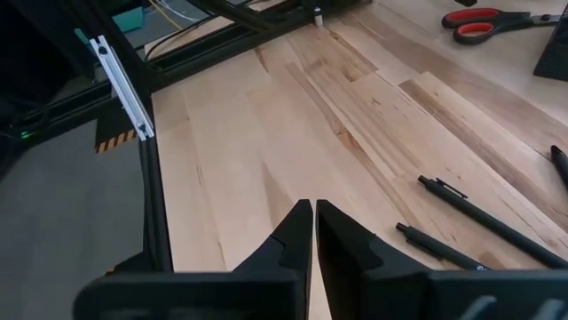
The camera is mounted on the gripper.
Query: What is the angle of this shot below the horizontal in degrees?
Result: 51°
